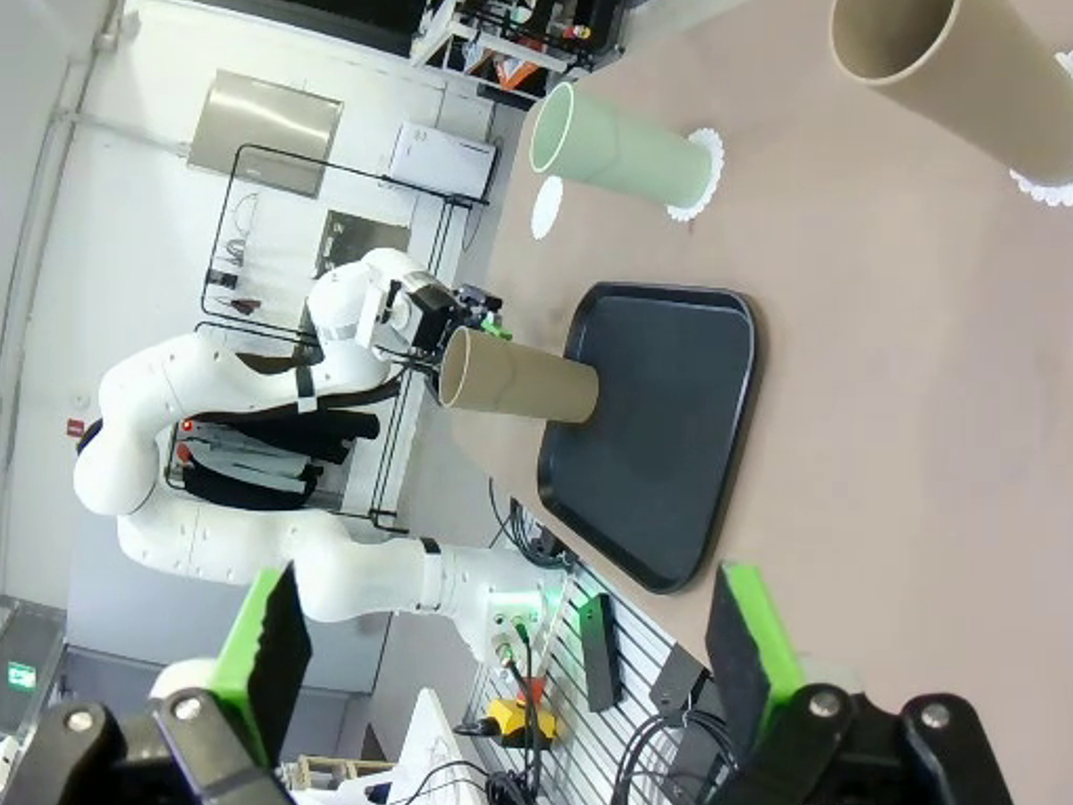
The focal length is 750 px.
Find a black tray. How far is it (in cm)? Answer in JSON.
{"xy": [637, 478], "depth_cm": 69.8}
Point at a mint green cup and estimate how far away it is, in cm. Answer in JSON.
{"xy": [591, 141], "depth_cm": 64.2}
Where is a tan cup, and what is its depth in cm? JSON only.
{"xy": [1015, 89], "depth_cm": 26.3}
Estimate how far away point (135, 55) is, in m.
4.078
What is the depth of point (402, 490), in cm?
485.1
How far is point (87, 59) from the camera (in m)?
3.884
